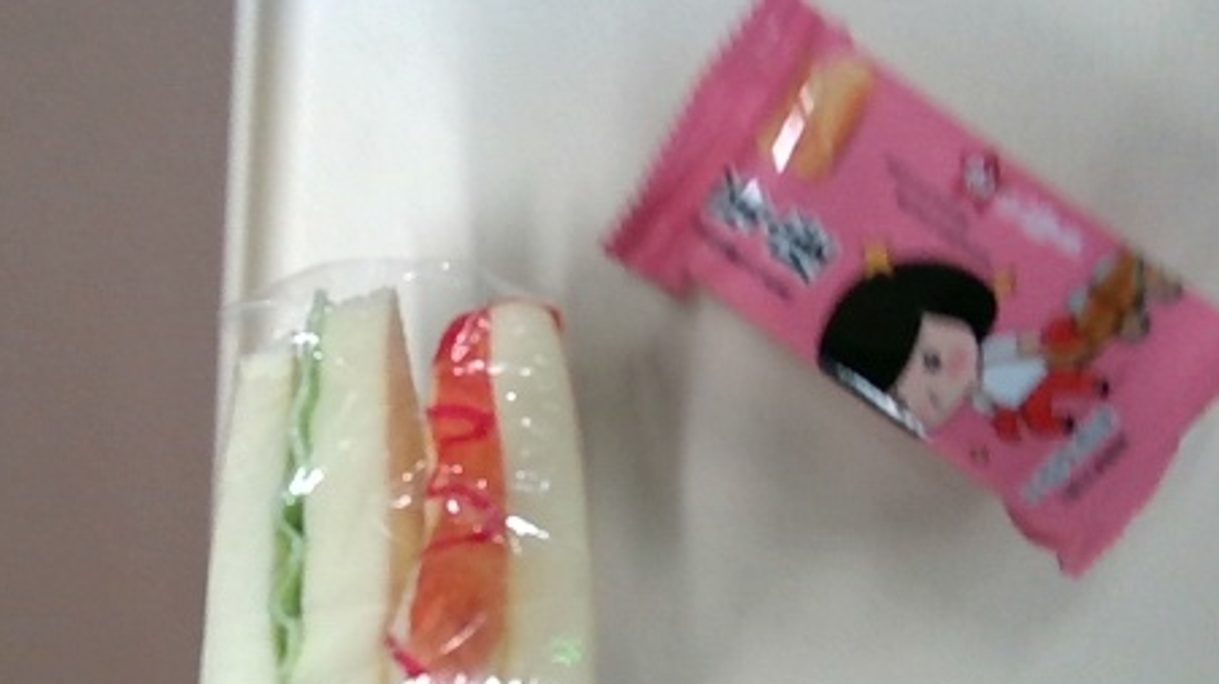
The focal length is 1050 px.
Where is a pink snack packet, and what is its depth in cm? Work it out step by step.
Pixel: (809, 193)
Edge pixels: (684, 109), (1164, 468)
Size in pixels = √((1164 - 684)² + (468 - 109)²) = 599 px
Real size ≈ 11.1 cm
Distance from the camera = focal length · real size / size in pixels = 1050 · 11.1 / 599 = 19.5 cm
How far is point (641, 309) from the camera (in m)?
0.229
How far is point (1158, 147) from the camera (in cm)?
20.4
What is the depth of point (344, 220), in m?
0.235
